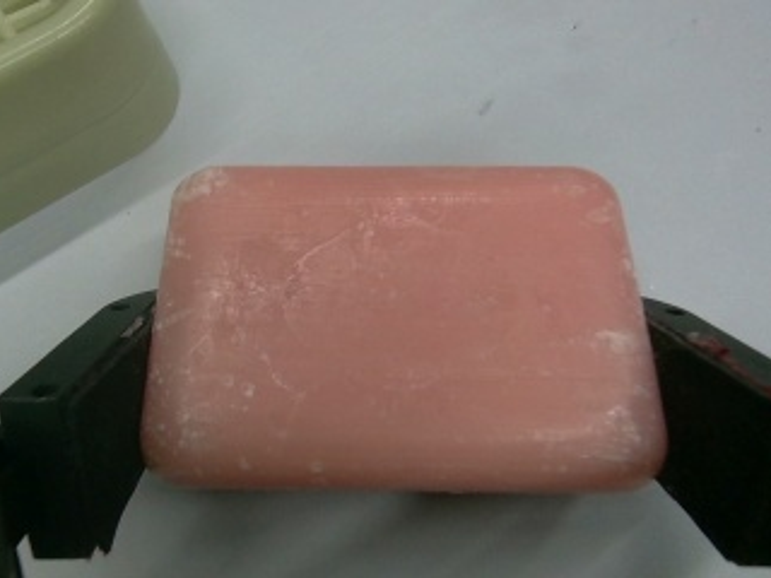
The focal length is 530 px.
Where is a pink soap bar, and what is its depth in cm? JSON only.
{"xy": [403, 345], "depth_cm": 7.1}
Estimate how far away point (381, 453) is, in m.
0.067
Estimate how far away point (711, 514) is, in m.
0.068
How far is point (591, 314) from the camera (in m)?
0.072
